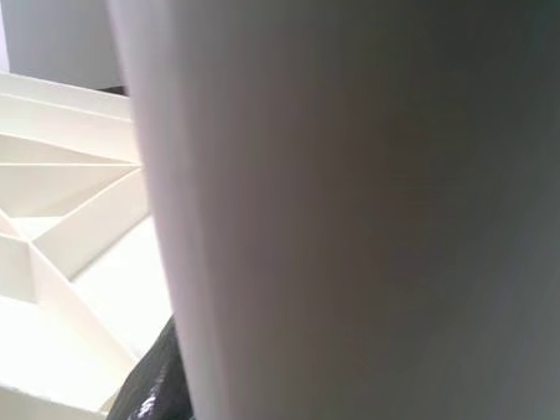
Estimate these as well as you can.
* **the point at (504, 221) distance to camera:** 4.3 cm
* **3D dist the point at (543, 337) to the point at (57, 227):** 24.9 cm
* **the point at (392, 296) z-depth:** 4.6 cm
* **distance the point at (503, 196) to the point at (269, 212):** 2.0 cm
* **depth at the point at (543, 337):** 4.8 cm
* **shallower of the point at (57, 227) and the point at (269, 212):** the point at (269, 212)
* **the point at (503, 196) observed depth:** 4.2 cm
